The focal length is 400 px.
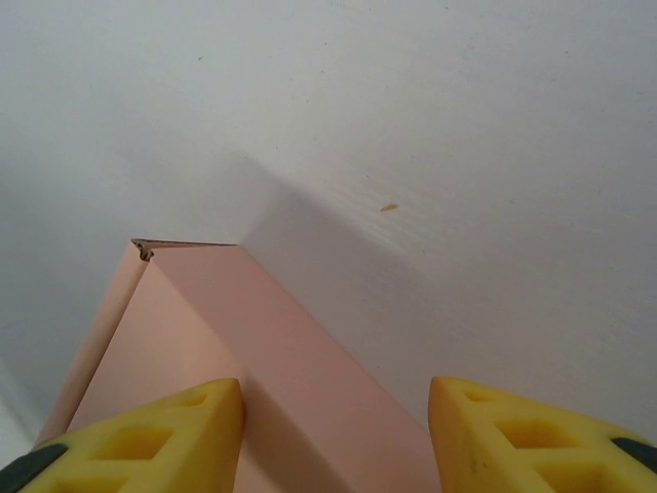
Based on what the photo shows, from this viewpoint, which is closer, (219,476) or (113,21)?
(219,476)

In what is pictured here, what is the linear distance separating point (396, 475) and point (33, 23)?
24.7 cm

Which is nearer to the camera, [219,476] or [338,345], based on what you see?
[219,476]

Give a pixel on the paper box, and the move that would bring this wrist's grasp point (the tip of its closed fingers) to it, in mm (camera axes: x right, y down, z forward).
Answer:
(257, 391), offset (-17, -4, -6)

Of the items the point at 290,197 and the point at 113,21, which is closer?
the point at 290,197

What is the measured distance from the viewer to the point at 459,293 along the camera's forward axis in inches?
3.96

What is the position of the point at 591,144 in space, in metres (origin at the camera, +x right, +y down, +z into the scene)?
(0.057, -0.022, 0.086)

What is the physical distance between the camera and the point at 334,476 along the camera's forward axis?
0.08m

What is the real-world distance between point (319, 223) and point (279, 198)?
16 mm

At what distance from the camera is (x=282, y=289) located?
0.411 feet

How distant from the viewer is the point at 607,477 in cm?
5.7

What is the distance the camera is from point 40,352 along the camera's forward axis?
19.6 centimetres

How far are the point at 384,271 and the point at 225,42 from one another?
0.10 meters

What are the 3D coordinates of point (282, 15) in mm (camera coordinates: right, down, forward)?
(-15, -72, 124)

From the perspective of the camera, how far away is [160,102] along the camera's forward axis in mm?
151

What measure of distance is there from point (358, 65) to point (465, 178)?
0.04m

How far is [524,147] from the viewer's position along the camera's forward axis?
9.3cm

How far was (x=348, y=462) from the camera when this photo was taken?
0.273ft
